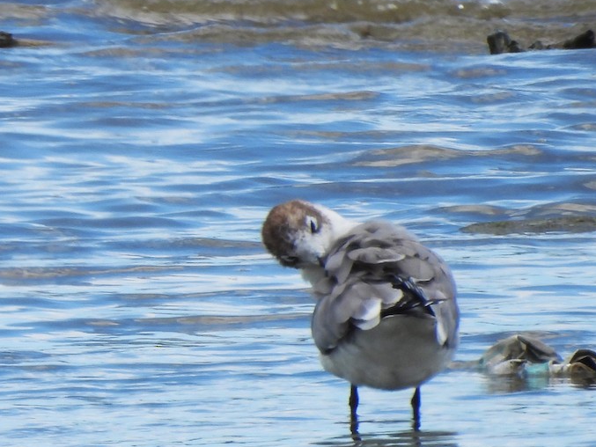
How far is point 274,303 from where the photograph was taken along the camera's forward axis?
580 inches

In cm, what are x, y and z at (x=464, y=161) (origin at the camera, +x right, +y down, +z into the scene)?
(89, -33, 2076)

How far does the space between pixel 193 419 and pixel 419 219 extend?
7.14 m

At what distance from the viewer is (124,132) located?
23.1 meters

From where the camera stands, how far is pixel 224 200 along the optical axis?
63.1 feet

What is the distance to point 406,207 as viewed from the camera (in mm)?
18788

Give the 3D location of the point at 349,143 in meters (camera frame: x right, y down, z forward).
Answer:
(0.29, -0.45, 21.86)

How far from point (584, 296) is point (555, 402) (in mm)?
3180

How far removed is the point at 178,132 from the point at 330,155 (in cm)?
193

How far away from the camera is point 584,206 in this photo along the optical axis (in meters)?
18.5

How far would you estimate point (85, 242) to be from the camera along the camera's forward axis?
17.4m

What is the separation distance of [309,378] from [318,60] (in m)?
15.5

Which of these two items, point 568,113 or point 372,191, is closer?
point 372,191

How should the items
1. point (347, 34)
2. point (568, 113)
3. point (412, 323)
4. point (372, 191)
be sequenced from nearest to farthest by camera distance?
point (412, 323) → point (372, 191) → point (568, 113) → point (347, 34)

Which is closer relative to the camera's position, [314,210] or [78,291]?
[314,210]

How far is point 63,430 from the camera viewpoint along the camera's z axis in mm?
10848

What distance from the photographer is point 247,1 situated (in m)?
32.0

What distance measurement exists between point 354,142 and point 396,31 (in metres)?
8.88

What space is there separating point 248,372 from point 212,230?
5.44 metres

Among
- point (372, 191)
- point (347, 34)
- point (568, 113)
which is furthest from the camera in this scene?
point (347, 34)

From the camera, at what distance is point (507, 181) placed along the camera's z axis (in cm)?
1973

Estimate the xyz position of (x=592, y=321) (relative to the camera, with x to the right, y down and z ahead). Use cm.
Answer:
(103, 34, 1351)

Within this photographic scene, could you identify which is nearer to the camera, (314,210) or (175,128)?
(314,210)
